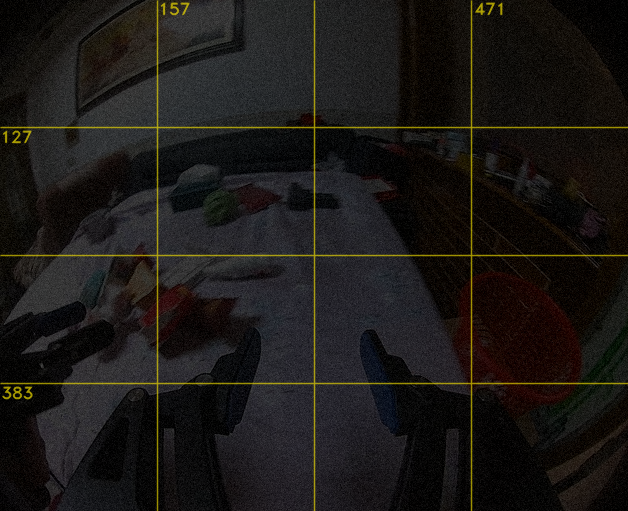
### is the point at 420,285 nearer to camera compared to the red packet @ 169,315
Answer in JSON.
{"answer": false}

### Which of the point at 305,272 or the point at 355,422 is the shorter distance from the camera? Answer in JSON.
{"answer": "point at 355,422"}

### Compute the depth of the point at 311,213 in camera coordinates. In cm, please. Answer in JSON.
{"answer_cm": 49.4}

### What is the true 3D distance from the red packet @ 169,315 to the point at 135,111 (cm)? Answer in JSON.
{"answer_cm": 222.4}

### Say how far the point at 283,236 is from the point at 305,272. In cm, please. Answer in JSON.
{"answer_cm": 10.7}

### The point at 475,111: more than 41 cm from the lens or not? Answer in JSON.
{"answer": true}

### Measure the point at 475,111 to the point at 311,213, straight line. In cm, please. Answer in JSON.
{"answer_cm": 96.7}

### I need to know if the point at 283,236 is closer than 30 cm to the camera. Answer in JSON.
{"answer": false}

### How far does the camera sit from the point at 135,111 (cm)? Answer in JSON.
{"answer_cm": 129.9}

